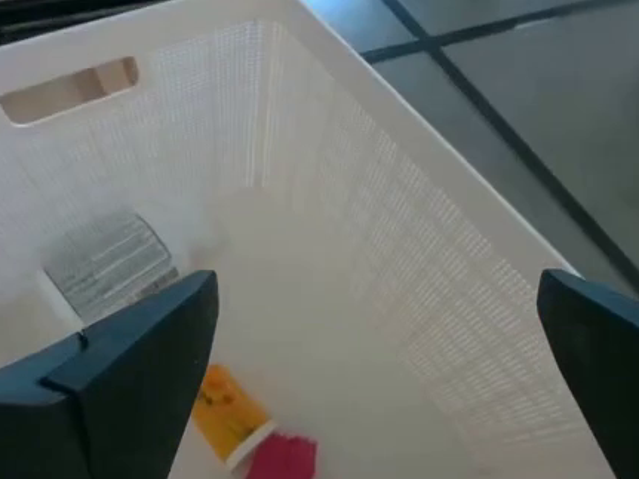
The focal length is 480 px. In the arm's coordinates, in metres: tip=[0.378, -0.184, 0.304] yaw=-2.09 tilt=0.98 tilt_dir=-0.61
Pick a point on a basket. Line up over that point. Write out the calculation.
Basket: at (261, 147)
Spot straight below the gripper: (308, 474)
Gap right in the image ~ -0.057 m
Gap up in the image ~ 0.253 m
Image right, in the arm's axes = (cos(yaw), sin(yaw)) = (cos(-2.09), sin(-2.09)) = (-0.496, -0.868)
Image up, in the arm's axes = (-sin(yaw), cos(yaw)) = (0.868, -0.496)
Move = gap right * image right + gap up * image up = -0.057 * (-0.496, -0.868) + 0.253 * (0.868, -0.496) = (0.248, -0.076) m
Goal = tip + move = (0.378, -0.184) + (0.248, -0.076) = (0.626, -0.260) m
Distance to move = sqrt(0.248**2 + (-0.076)**2) = 0.259 m
Already lined up (within 0.02 m)? 0.259 >= 0.02, so no
